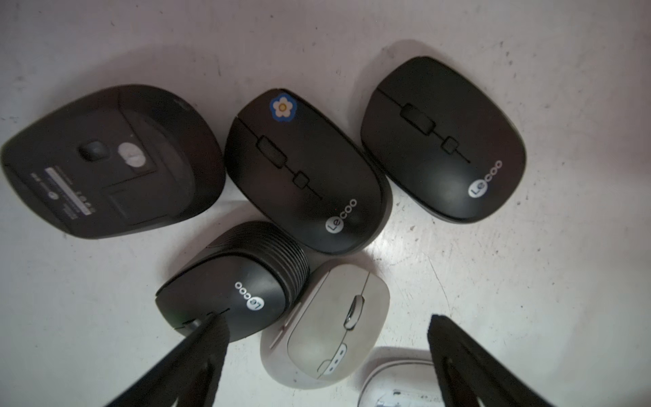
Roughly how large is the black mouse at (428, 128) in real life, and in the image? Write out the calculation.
True size ≈ 8.7 cm
Opposite edges: (379, 84), (507, 198)
Size in pixels = sqrt((507 - 379)^2 + (198 - 84)^2) = 171 px
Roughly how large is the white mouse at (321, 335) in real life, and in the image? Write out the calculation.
True size ≈ 8.6 cm
Opposite edges: (280, 383), (375, 275)
Size in pixels = sqrt((375 - 280)^2 + (383 - 275)^2) = 144 px
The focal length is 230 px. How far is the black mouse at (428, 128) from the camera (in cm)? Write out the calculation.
Depth = focal length * true size / size in pixels = 230 * 8.7 / 171 = 11.7 cm
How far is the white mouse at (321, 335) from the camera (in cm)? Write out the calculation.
Depth = focal length * true size / size in pixels = 230 * 8.6 / 144 = 13.7 cm
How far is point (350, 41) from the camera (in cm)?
11.7
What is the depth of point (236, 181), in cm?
12.0
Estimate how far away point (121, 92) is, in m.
0.09
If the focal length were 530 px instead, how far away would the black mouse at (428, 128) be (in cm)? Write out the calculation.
Depth = focal length * true size / size in pixels = 530 * 8.7 / 171 = 27.0 cm
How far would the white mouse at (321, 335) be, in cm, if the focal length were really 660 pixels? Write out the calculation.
Depth = focal length * true size / size in pixels = 660 * 8.6 / 144 = 39.4 cm
